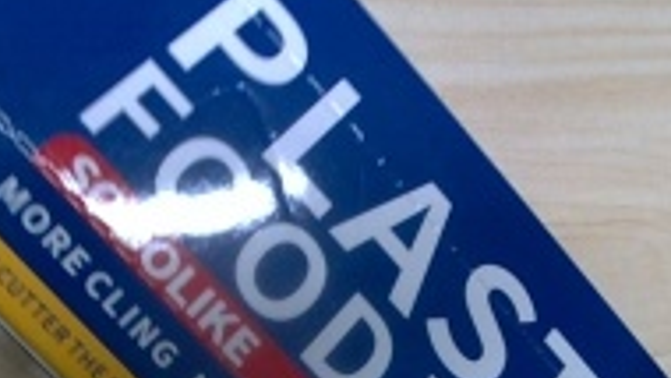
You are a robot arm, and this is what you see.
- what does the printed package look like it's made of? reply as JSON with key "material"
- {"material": "cardboard"}
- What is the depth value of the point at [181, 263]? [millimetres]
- 83 mm
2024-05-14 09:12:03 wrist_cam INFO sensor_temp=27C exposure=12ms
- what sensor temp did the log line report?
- The sensor temp was 27 C.
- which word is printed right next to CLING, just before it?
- MORE
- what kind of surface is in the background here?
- pale wood-grain surface
